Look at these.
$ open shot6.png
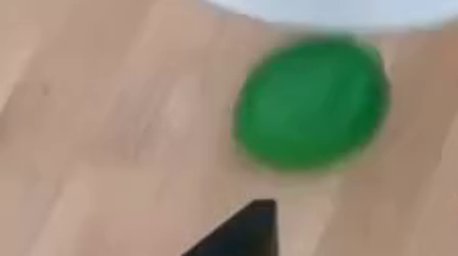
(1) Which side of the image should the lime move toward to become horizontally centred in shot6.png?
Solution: Left.
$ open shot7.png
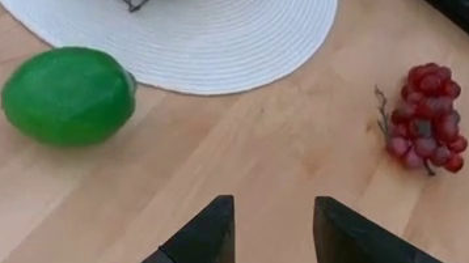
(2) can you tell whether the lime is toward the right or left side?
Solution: Left.
